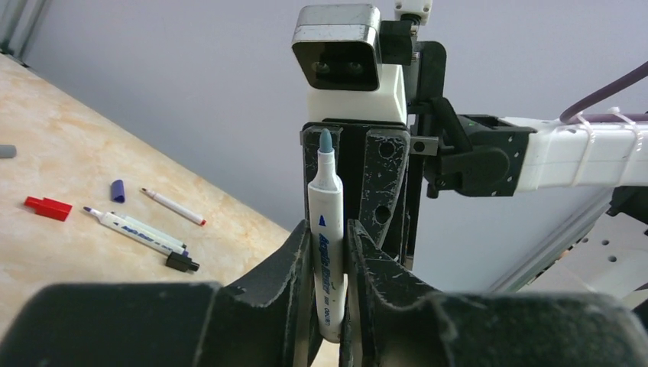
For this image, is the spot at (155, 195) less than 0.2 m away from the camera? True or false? false
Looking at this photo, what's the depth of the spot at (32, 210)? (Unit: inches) 11.8 in
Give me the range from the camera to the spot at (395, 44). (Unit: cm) 15.9 cm
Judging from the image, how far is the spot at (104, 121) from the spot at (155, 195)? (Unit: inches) 6.6 in
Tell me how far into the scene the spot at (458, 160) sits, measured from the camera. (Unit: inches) 9.7 in
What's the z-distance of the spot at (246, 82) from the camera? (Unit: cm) 56.7 cm
